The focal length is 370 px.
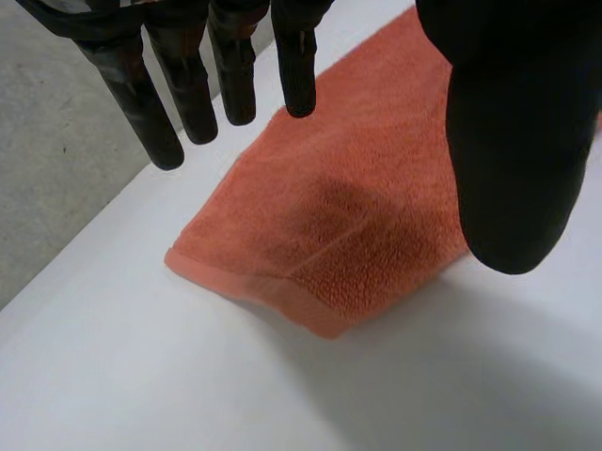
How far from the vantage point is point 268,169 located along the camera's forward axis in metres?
0.333

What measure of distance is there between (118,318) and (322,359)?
208 mm

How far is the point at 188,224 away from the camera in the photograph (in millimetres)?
353

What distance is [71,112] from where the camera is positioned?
55.5cm

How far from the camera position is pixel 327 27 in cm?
52.2

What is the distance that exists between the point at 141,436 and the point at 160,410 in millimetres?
16

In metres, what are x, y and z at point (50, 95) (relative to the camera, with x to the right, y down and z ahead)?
(-0.368, -0.196, 0.536)

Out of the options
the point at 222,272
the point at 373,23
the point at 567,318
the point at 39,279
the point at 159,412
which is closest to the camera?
the point at 567,318

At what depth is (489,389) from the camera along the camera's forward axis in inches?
5.58

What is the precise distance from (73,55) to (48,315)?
0.378 meters

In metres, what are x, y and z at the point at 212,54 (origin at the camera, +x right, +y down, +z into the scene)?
(-0.157, -0.304, 0.642)

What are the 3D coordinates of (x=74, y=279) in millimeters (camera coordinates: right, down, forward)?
(-277, 62, 447)

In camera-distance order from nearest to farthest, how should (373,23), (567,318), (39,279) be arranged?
(567,318), (373,23), (39,279)

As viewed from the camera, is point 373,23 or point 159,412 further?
point 373,23

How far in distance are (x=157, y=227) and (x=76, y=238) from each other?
0.281 meters

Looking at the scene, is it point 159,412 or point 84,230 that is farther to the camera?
point 84,230

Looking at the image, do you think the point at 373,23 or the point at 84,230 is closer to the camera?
the point at 373,23

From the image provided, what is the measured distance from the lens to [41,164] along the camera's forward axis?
0.551 m

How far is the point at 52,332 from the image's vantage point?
375 mm

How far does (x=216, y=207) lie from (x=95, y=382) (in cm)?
16.9

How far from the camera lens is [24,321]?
456 mm

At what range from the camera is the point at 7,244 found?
55.3 centimetres

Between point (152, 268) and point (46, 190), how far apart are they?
355 millimetres
